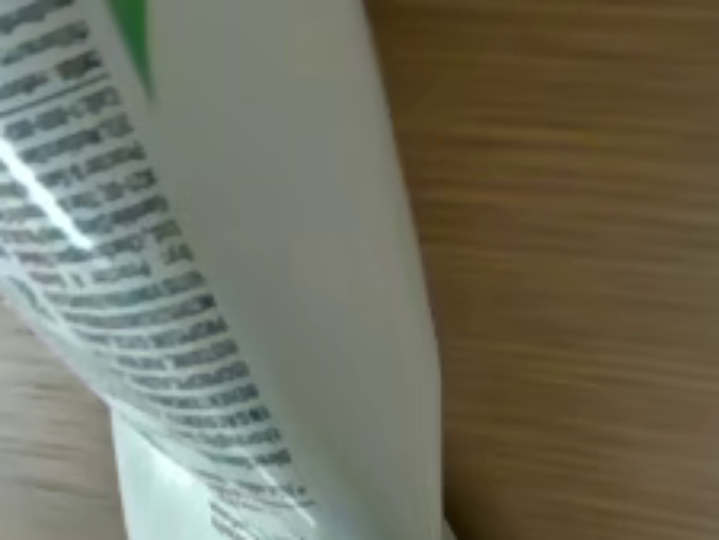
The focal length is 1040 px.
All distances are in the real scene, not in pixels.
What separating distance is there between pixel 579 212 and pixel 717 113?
0.018 meters

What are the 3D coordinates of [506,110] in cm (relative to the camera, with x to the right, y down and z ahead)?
(1.6, -1.7, 10.9)

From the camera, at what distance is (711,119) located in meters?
0.103

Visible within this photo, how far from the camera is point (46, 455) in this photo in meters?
0.158

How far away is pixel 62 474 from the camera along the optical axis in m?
0.158

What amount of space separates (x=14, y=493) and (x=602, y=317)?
9.8cm

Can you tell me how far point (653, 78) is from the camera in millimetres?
102

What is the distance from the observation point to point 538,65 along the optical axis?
10.6 centimetres

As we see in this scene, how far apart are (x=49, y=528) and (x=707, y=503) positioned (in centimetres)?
10.0

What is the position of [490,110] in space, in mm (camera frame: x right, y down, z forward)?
(14, -17, 110)

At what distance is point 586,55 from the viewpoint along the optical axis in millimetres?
104

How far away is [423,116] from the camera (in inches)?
4.42

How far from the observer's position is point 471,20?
10.6 cm

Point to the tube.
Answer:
[123, 84]

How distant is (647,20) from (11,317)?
9.5 cm
